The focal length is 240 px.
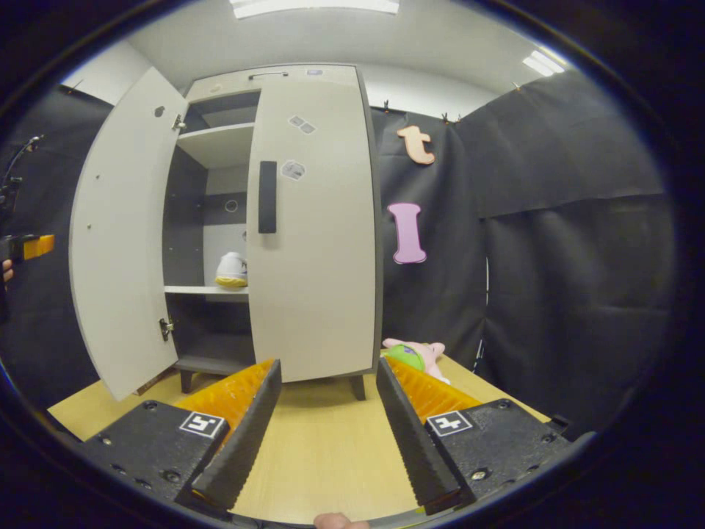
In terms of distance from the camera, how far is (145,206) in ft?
1.082

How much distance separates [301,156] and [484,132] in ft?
3.657

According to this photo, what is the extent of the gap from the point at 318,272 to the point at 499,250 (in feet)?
3.138

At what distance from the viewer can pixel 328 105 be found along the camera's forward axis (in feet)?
1.408

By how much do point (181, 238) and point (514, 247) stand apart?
1.266 meters

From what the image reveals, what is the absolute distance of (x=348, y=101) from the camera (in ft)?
1.457

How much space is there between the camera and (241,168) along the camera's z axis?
0.686m

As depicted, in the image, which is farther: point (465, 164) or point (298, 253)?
point (465, 164)

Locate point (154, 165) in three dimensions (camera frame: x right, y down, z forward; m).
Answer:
(-0.425, -0.258, 0.333)

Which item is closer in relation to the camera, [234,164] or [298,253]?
[298,253]

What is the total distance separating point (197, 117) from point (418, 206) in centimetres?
98.3

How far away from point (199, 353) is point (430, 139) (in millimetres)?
1465

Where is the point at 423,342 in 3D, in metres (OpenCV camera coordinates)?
(0.355, 0.425, 1.055)

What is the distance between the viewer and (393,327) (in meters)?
1.022

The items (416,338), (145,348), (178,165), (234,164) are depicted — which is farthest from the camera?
(416,338)

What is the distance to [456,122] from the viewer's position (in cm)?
109.8

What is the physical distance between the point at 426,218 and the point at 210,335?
3.347 ft

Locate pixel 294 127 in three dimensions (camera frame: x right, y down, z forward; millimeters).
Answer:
(-111, -330, 406)

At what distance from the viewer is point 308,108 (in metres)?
0.415

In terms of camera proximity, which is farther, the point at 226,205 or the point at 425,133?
the point at 425,133

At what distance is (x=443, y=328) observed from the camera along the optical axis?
1.069m

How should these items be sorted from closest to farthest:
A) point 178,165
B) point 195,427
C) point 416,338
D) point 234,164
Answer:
point 195,427 → point 178,165 → point 234,164 → point 416,338

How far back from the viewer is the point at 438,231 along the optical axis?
1056 mm
